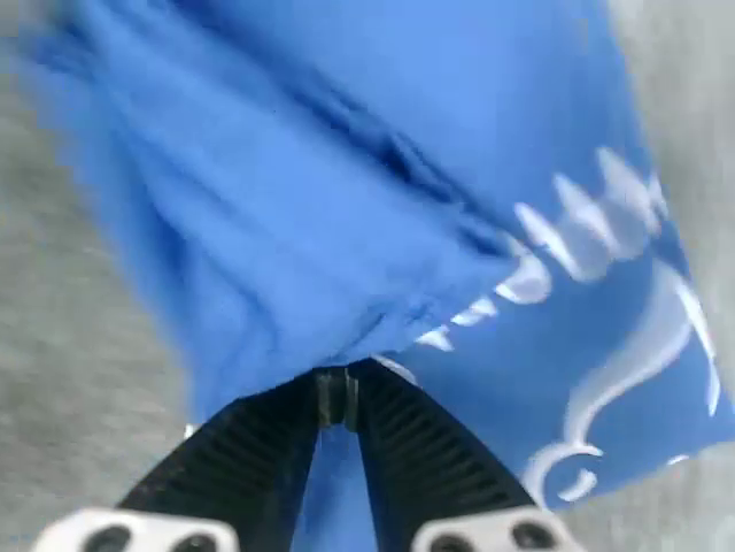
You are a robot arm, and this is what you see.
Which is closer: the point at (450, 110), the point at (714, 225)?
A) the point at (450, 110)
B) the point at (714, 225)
A) the point at (450, 110)
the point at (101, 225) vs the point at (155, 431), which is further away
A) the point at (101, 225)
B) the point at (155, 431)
B) the point at (155, 431)
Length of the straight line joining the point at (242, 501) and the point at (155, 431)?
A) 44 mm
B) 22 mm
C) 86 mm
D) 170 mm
C) 86 mm
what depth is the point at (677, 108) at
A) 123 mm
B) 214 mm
A) 123 mm
